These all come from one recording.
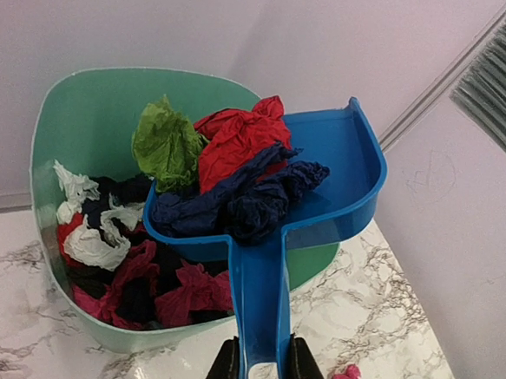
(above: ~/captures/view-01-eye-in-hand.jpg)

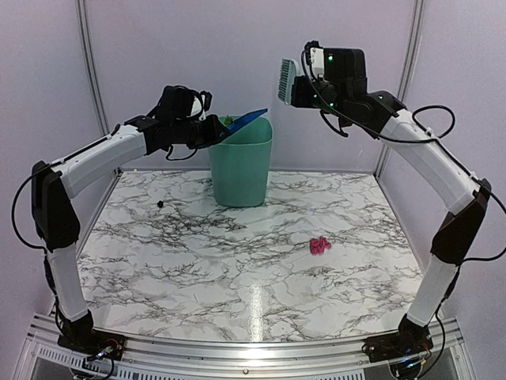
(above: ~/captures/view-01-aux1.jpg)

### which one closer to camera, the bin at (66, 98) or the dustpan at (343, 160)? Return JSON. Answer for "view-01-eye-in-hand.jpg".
{"answer": "dustpan"}

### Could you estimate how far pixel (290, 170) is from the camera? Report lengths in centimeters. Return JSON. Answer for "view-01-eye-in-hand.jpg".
{"answer_cm": 13.6}

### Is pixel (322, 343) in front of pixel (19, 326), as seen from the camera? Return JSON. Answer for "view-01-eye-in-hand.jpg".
{"answer": false}

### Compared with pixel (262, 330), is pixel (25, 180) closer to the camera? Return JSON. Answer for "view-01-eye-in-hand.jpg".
{"answer": false}

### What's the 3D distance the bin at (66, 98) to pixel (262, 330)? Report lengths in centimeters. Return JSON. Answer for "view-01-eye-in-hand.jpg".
{"answer_cm": 21.8}

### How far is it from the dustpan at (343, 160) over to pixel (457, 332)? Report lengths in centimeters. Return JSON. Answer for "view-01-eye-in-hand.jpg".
{"answer_cm": 72.1}

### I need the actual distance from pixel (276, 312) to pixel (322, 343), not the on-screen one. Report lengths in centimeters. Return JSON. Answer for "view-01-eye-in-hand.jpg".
{"answer_cm": 42.4}

